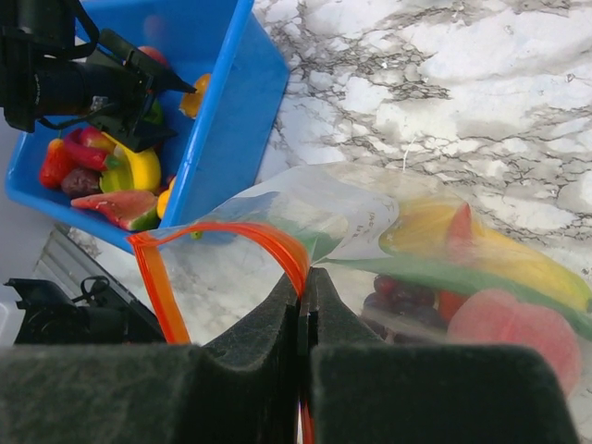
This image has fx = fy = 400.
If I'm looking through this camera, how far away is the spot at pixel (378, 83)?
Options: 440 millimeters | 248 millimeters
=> 440 millimeters
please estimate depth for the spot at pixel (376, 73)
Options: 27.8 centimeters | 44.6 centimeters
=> 44.6 centimeters
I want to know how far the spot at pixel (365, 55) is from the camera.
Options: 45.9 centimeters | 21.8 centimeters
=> 45.9 centimeters
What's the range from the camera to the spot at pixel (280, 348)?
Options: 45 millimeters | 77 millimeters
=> 77 millimeters
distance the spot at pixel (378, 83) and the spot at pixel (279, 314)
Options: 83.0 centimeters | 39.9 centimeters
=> 39.9 centimeters
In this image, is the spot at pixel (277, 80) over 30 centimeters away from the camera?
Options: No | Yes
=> Yes
